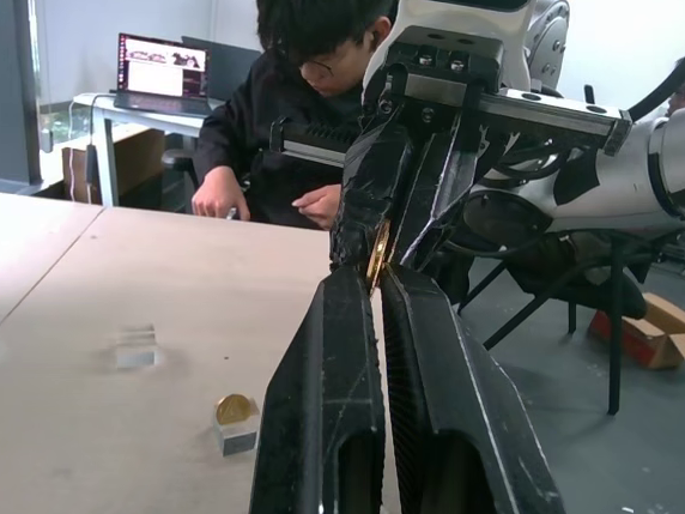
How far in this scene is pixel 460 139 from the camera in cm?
14.7

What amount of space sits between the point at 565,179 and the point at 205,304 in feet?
1.057

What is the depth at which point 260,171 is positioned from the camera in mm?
944

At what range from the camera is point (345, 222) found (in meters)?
0.107

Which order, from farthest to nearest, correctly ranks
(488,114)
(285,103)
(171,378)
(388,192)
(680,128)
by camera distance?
(285,103)
(171,378)
(680,128)
(488,114)
(388,192)

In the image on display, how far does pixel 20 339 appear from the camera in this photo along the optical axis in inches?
14.01

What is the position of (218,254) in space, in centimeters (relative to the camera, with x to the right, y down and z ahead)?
(-14.5, -0.3, 55.4)

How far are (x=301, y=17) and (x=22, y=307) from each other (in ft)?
1.961

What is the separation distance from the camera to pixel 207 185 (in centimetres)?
90.0

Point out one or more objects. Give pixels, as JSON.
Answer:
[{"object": "clear holder", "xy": [237, 434]}]

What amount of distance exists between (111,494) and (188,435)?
5.7 cm

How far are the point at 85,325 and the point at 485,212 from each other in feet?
1.076

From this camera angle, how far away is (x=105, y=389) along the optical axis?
0.326 m

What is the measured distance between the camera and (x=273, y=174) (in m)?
0.934

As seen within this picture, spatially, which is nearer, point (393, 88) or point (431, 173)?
point (431, 173)

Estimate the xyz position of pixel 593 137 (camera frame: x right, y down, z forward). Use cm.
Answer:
(7.5, -3.6, 14.1)

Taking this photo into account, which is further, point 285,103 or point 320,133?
point 285,103

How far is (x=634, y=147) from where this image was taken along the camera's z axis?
0.888 ft
